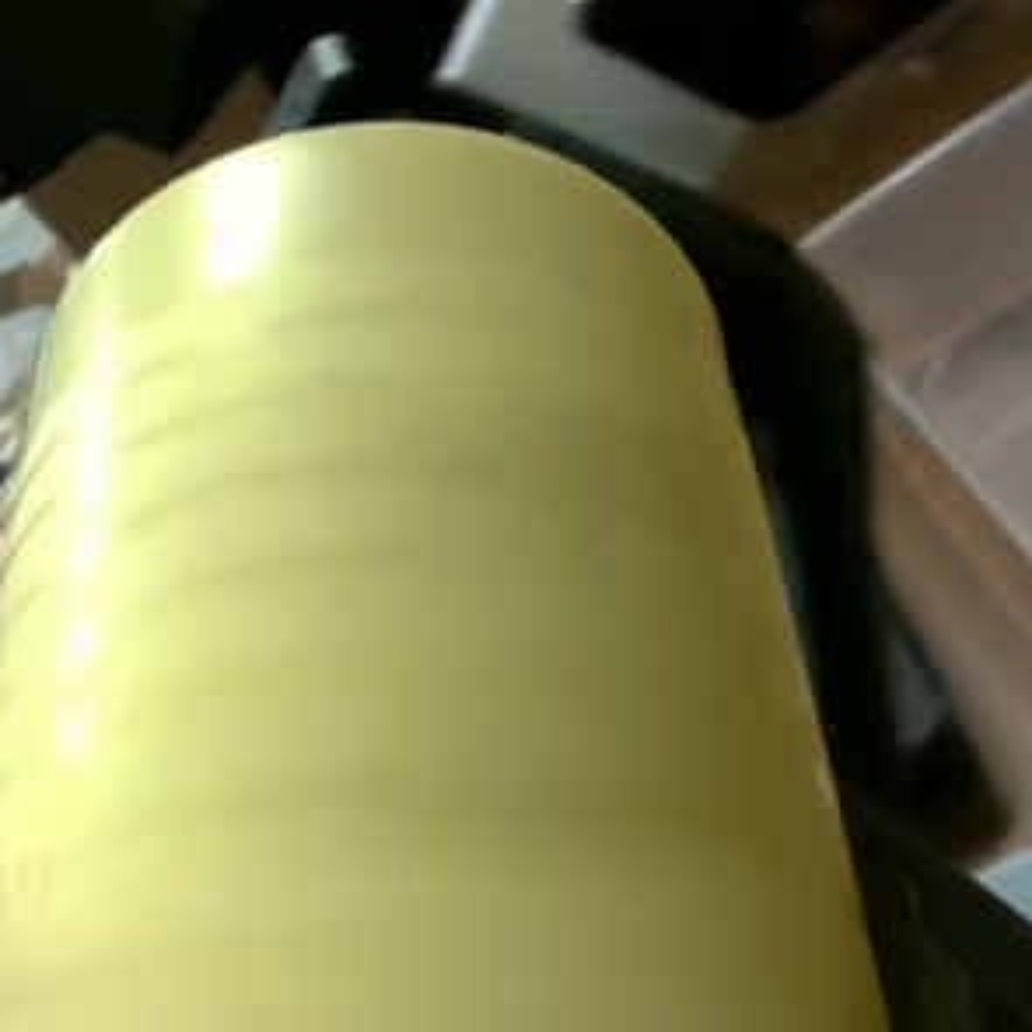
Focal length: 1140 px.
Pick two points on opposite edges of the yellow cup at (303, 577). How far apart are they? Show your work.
True size ≈ 6.2 cm
Edge pixels: (1, 577), (781, 577)
Apparent size = 781 − 1 = 780 px
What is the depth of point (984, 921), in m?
0.066
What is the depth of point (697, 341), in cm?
9.9
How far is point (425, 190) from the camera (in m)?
0.090
